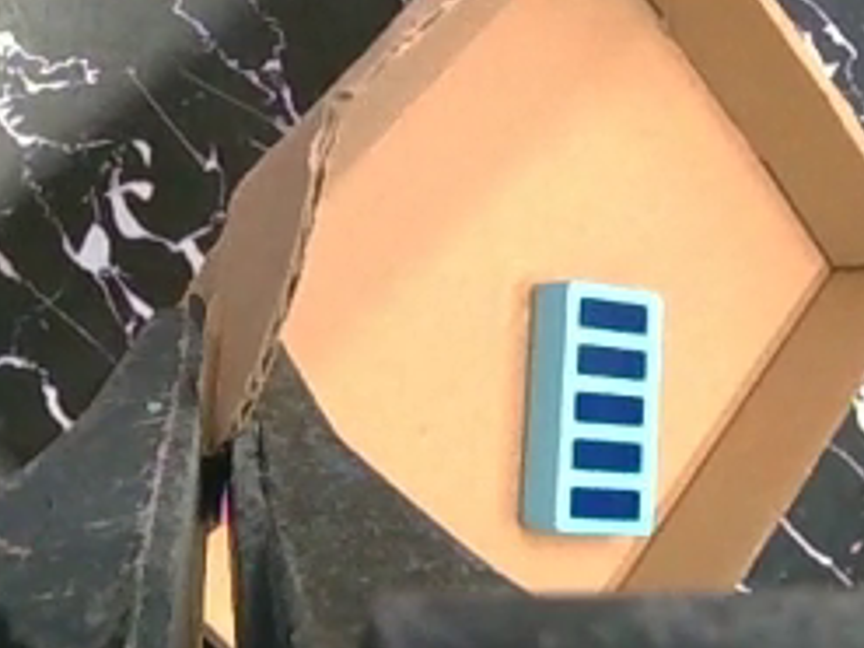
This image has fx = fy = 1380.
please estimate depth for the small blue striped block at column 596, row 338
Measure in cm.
That's 32.3 centimetres.
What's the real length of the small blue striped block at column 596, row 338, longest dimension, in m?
Maybe 0.057 metres.
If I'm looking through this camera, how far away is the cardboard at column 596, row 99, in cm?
Somewhere near 34.4 centimetres.
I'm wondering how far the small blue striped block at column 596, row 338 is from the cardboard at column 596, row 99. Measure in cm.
Around 6.1 centimetres, point to point.
